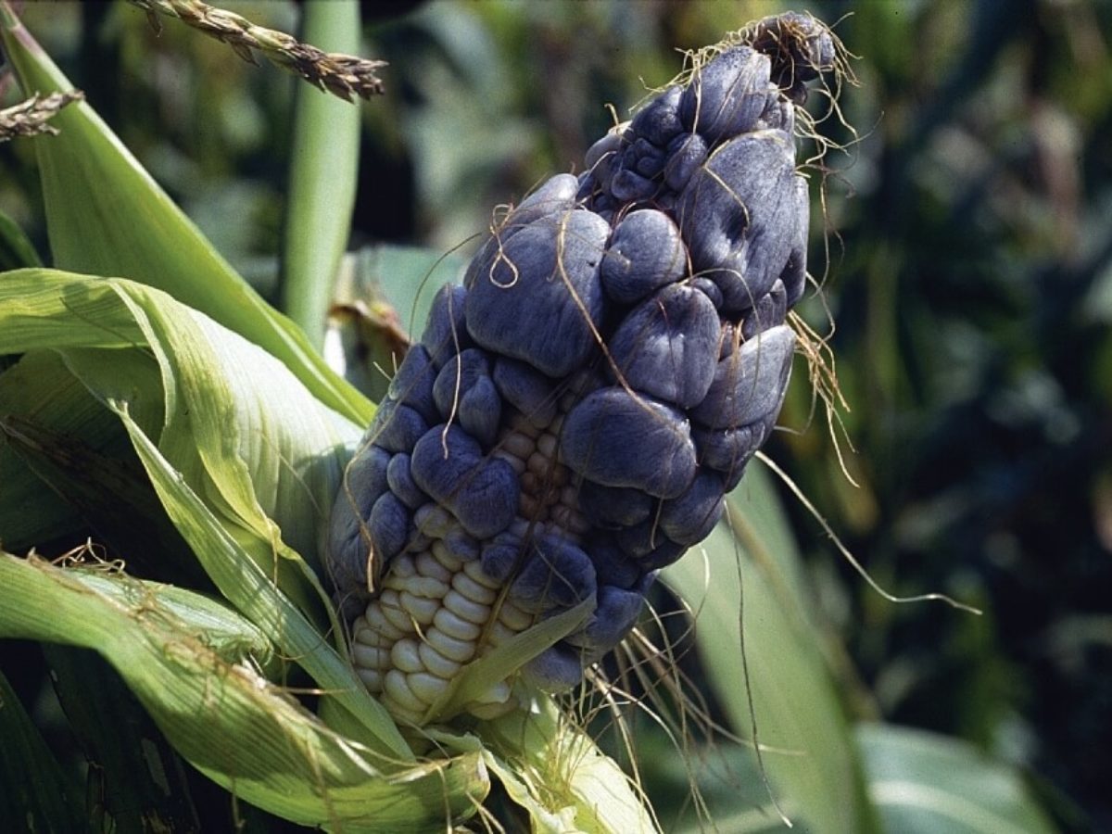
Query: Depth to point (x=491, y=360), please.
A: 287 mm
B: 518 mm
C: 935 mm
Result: B
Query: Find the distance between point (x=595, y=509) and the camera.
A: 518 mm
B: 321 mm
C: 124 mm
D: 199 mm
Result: A
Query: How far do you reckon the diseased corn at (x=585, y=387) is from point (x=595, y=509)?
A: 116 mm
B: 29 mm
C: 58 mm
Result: B
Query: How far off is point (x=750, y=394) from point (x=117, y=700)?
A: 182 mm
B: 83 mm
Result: A
